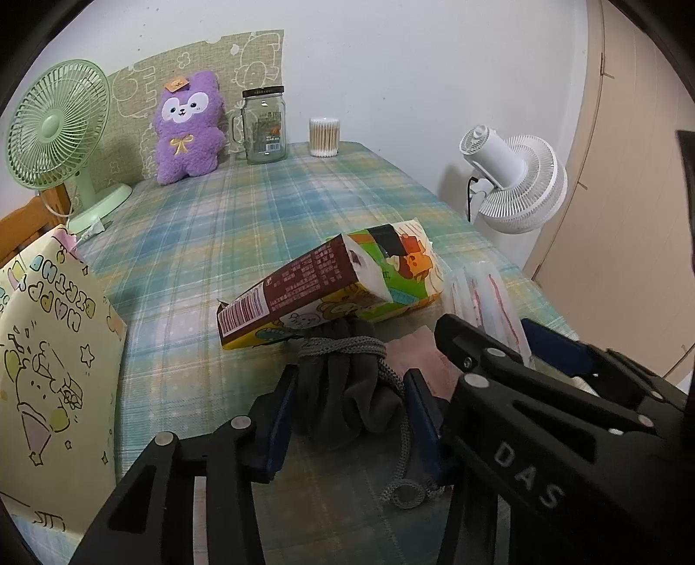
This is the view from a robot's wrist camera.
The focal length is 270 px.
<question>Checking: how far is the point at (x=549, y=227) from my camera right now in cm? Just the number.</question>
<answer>88.0</answer>
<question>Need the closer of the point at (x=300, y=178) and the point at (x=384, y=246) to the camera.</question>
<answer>point at (x=384, y=246)</answer>
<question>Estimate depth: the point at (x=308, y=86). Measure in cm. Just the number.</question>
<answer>41.1</answer>
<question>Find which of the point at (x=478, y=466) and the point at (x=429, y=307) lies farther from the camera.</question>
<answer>point at (x=429, y=307)</answer>
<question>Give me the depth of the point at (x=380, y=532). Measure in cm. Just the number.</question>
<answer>8.6</answer>
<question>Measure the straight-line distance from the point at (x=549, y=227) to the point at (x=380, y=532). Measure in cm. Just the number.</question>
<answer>123.3</answer>
